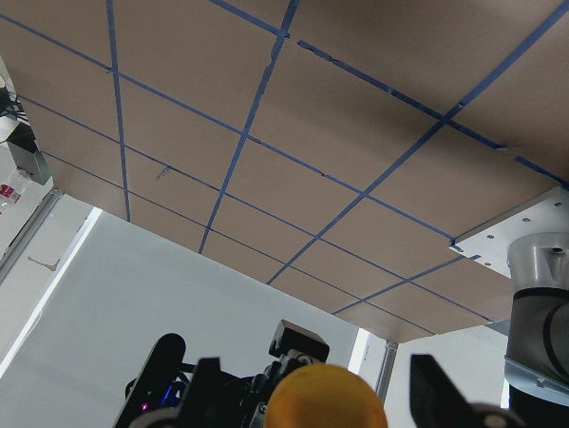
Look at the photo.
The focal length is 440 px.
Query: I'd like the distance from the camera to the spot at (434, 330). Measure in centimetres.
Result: Its depth is about 127.8 centimetres.
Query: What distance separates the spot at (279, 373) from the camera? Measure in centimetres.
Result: Close to 24.0 centimetres.
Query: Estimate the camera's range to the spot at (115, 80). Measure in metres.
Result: Maybe 0.763 metres.
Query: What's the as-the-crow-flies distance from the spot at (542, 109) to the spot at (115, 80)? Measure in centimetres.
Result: Around 65.2 centimetres.
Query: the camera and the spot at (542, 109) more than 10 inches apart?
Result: Yes
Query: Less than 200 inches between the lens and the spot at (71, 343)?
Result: Yes
